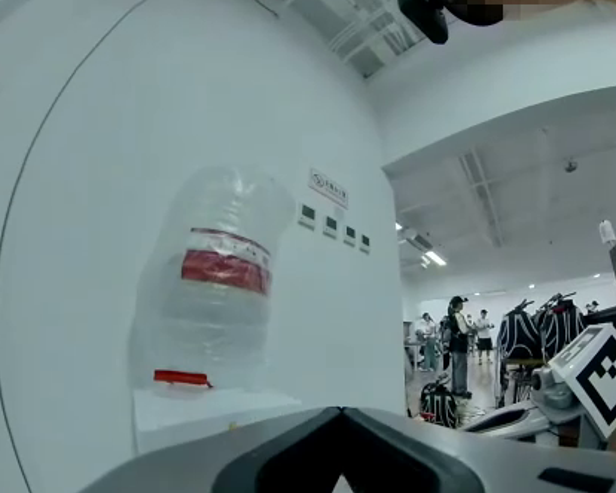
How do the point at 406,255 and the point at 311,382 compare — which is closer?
the point at 311,382

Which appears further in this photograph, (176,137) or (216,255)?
(176,137)

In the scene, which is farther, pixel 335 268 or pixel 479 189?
pixel 479 189

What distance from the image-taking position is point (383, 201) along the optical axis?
1.516 m

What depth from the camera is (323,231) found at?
40.17 inches

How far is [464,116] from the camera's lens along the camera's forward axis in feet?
4.031

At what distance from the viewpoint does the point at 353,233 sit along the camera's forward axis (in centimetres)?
117.3

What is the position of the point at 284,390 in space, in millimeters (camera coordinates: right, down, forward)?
(-93, 480, 660)

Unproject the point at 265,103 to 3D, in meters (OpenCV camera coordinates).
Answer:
(-0.207, -0.659, 0.998)

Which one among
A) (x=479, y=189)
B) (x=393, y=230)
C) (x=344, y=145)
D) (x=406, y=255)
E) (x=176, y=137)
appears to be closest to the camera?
(x=176, y=137)

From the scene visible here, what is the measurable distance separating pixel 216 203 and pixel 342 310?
28.16 inches

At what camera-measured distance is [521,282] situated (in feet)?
11.952

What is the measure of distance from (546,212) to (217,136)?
5487 mm

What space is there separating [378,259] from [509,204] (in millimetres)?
3993

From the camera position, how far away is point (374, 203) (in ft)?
4.656

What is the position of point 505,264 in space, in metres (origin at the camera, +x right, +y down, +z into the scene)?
(4.535, 0.209, 4.028)

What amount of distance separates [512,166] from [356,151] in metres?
3.110

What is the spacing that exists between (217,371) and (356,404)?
78.6cm

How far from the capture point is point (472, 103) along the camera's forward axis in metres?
1.206

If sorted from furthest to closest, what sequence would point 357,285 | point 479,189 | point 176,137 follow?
point 479,189 → point 357,285 → point 176,137

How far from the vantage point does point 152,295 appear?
0.395m

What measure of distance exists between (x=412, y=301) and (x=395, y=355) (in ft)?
12.619

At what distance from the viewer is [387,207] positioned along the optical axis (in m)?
1.543
